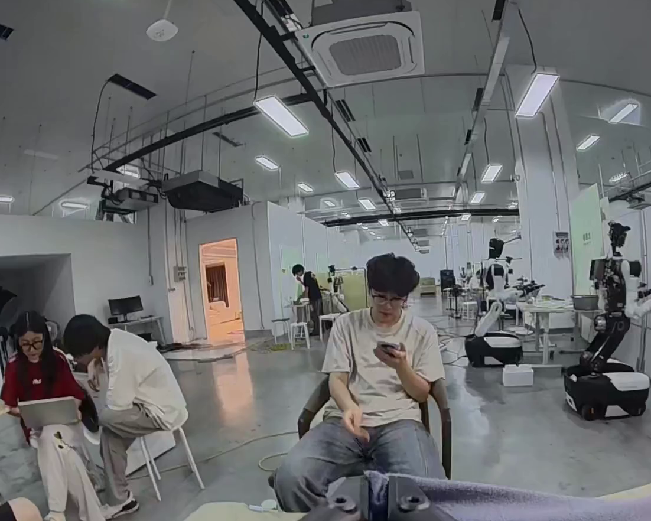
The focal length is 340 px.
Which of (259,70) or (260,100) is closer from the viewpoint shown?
(260,100)

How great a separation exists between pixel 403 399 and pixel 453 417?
147.2 centimetres

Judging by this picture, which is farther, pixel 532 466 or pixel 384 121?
pixel 384 121

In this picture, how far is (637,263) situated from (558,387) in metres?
1.535

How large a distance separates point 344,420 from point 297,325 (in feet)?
16.948

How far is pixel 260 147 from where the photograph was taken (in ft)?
24.508

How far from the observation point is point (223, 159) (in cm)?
715.7

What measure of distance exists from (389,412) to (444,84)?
6347 mm

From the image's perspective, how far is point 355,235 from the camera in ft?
26.326

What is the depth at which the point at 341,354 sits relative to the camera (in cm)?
136.1

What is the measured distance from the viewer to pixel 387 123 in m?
6.989

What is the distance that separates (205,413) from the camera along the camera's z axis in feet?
9.938

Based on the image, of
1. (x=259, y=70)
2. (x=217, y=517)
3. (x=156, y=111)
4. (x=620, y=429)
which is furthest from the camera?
(x=156, y=111)

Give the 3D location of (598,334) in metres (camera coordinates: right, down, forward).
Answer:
(2.134, 0.476, 1.987)

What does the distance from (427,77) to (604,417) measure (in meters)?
6.080

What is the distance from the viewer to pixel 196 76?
5.168 meters

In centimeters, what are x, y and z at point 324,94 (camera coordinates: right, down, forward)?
(-8.1, -236.8, 446.7)

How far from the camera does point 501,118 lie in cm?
577.1

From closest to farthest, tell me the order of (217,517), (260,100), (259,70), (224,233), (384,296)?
(217,517) < (384,296) < (260,100) < (259,70) < (224,233)

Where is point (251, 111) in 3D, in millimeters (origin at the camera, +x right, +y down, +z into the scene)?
(-1091, -2154, 4534)

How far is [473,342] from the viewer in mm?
3624

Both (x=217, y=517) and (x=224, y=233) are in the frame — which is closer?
(x=217, y=517)

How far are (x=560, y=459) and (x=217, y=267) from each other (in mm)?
7400
